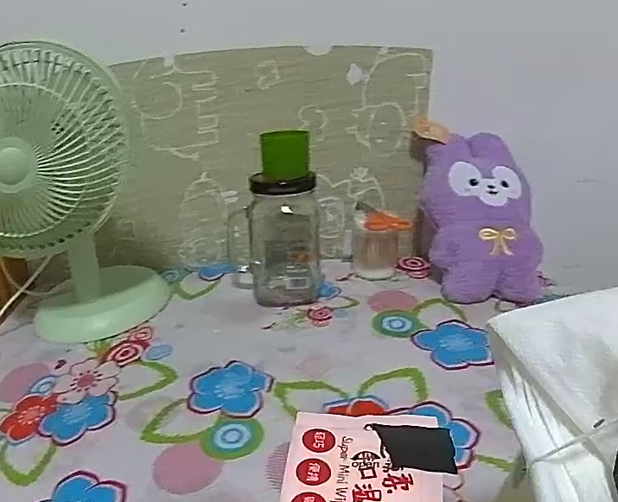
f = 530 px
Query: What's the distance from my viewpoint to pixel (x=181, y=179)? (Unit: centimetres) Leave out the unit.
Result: 67.7
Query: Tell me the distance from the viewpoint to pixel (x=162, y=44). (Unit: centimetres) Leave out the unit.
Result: 61.6
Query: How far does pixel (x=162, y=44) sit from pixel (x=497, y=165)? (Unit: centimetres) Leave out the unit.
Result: 43.4
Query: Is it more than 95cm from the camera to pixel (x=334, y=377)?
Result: Nope.
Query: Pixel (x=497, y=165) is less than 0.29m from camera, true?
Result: Nope.
